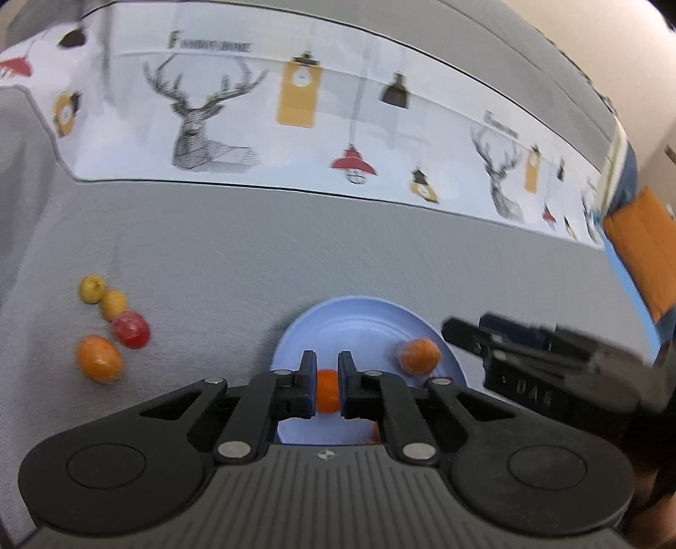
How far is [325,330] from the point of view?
0.297 metres

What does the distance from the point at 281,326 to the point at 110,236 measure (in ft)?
0.693

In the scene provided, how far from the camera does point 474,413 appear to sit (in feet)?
0.246

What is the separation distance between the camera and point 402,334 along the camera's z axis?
1.059ft

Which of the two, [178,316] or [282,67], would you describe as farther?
[282,67]

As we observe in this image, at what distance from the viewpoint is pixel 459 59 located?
0.460 metres

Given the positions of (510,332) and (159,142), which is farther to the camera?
(159,142)

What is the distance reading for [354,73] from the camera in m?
0.435

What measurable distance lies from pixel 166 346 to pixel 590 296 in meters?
0.861

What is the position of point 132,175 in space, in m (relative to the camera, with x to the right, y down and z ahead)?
(-0.256, -0.138, 0.335)

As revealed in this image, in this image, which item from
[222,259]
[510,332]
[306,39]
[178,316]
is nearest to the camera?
[510,332]

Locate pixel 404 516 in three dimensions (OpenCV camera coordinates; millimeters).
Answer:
(12, 39, 40)

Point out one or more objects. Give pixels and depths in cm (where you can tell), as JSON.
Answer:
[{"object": "orange cushion", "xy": [647, 254]}, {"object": "blue plate", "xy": [363, 321], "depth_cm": 31.7}, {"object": "plain orange fruit", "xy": [328, 391], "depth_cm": 23.9}, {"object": "wrapped orange fruit", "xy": [418, 355], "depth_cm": 28.5}]

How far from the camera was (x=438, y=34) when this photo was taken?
1.385 feet

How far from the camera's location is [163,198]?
1.091 feet

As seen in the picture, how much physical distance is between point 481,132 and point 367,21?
1.098ft

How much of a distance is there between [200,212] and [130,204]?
9.0 centimetres

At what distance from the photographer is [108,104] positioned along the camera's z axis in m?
0.334
